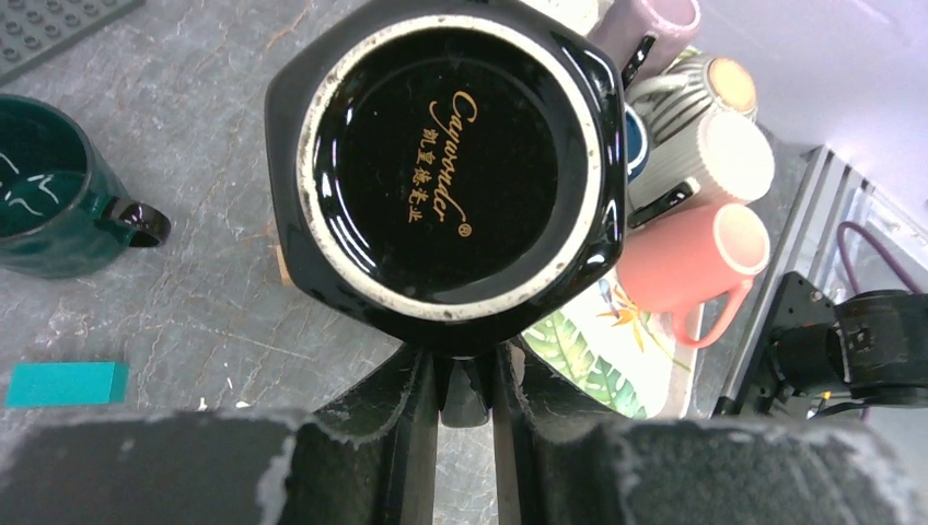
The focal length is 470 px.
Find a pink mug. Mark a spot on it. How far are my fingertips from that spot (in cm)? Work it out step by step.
Where the fingertips would meet: pixel (465, 323), depth ≈ 14.9 cm
Pink mug: pixel (694, 257), depth ≈ 36.6 cm
Ahead = object depth - fingertip depth = 36.6 - 14.9 = 21.7 cm
Right of the fingertips ≈ 17.5 cm
Down from the fingertips ≈ -2.4 cm
Straight-line distance = √(ahead² + right² + down²) = √(21.7² + 17.5² + (-2.4)²) = 28.0 cm
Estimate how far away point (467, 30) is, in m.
0.068
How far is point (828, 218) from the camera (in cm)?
56.4
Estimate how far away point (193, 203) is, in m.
0.352
